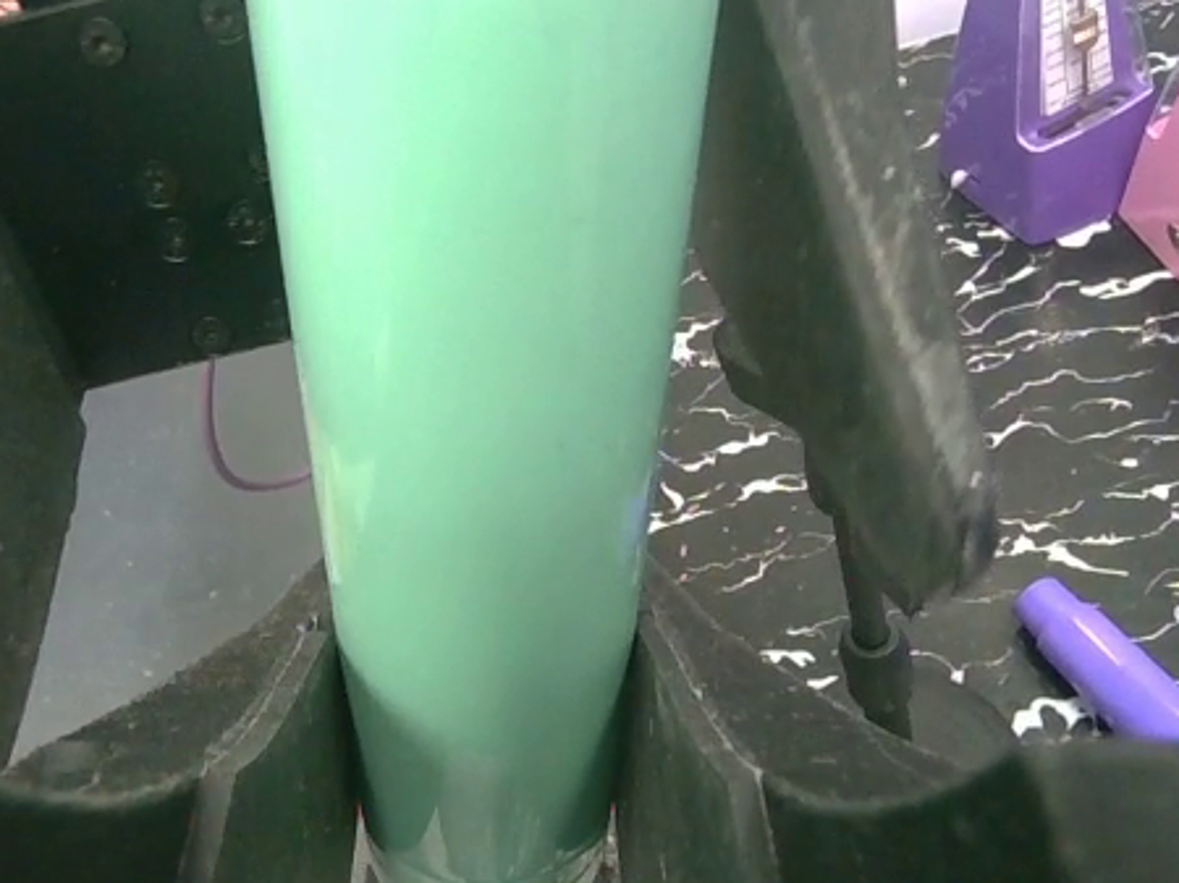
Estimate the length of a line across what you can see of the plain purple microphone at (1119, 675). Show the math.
True size ≈ 3.2 cm
Endpoints: (1092, 706), (1143, 650)
Apparent size = √((1143 − 1092)² + (706 − 650)²) = 76 px
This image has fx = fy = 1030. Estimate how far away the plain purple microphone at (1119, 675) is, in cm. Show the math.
Depth = focal length × true size ÷ apparent size = 1030 × 3.2 ÷ 76 = 43.4 cm
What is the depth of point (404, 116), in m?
0.065
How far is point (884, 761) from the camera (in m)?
0.071
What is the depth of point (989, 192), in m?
0.639
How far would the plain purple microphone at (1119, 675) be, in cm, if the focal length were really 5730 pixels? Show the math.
Depth = focal length × true size ÷ apparent size = 5730 × 3.2 ÷ 76 = 241.3 cm
